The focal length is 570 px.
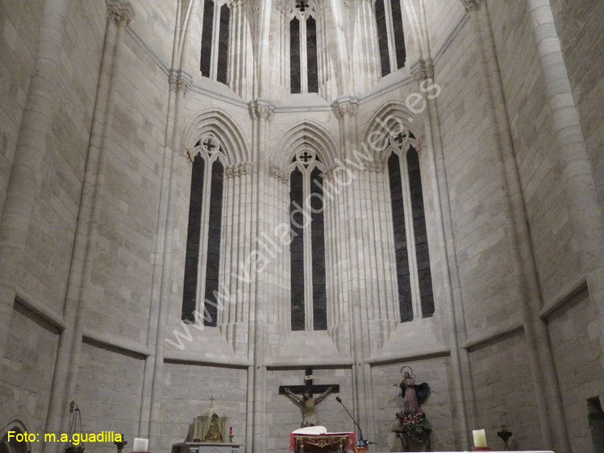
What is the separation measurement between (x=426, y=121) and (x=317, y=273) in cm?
465

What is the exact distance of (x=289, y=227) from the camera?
586 inches

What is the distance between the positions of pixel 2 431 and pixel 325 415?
700 cm

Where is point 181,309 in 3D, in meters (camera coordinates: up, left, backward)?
(-1.90, 2.77, -13.06)

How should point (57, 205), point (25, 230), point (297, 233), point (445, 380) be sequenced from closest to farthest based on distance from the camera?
point (25, 230), point (57, 205), point (445, 380), point (297, 233)

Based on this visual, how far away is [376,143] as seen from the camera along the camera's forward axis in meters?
15.1

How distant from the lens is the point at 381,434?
12189 mm

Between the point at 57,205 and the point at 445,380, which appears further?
the point at 445,380

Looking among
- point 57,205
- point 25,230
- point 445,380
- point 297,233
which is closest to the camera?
point 25,230

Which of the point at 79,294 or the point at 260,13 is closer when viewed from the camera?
the point at 79,294

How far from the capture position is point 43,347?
8903mm

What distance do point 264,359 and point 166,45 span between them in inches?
327

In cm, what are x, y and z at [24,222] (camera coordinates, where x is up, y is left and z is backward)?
(5, 384, -789)

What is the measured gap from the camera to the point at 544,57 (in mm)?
8463

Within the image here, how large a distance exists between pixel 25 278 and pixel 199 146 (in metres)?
7.42

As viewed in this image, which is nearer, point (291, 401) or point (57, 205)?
point (57, 205)

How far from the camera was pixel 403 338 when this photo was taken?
12.9 meters

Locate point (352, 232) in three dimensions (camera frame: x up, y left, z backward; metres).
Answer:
(-0.15, -1.26, -14.14)

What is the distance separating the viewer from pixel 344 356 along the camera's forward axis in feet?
43.1

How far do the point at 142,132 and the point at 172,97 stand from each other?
6.04 ft

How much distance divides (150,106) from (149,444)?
7.49 m

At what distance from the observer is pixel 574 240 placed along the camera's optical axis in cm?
800

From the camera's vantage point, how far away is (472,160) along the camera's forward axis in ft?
39.2
